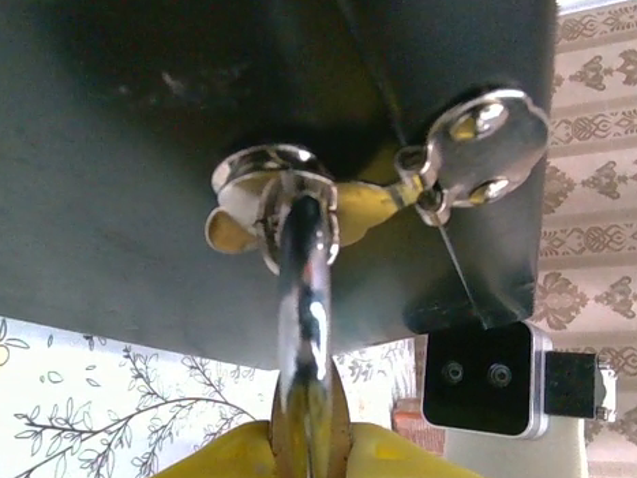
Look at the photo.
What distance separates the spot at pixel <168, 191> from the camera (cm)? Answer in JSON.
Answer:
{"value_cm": 7.6}
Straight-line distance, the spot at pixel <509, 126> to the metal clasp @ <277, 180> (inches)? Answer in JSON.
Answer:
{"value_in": 1.2}
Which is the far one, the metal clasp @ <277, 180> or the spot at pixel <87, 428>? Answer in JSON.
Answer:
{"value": "spot at pixel <87, 428>"}
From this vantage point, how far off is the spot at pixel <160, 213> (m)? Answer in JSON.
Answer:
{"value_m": 0.081}
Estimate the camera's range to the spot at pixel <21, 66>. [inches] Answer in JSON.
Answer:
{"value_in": 2.1}
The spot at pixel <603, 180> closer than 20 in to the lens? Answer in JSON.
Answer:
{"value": false}
